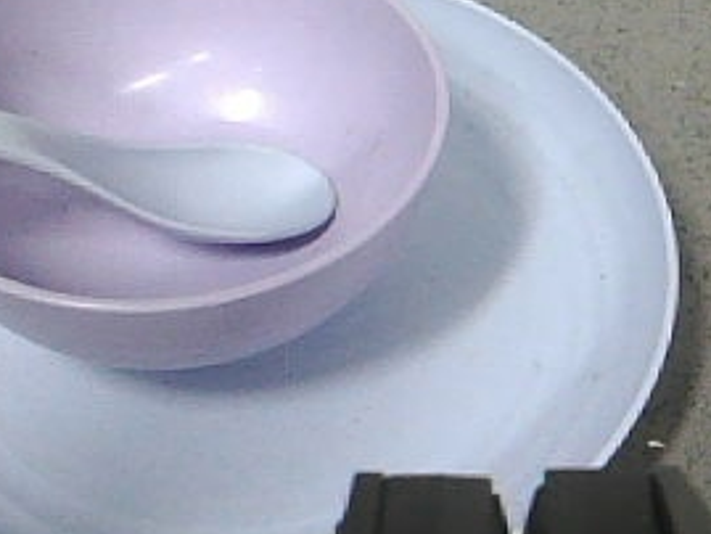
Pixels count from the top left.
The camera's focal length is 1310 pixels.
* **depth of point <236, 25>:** 373 mm
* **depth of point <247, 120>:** 379 mm
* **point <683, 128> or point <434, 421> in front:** point <434, 421>
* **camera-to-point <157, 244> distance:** 359 mm
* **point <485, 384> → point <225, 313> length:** 81 mm
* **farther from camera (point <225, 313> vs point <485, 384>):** point <485, 384>
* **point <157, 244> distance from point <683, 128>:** 165 mm
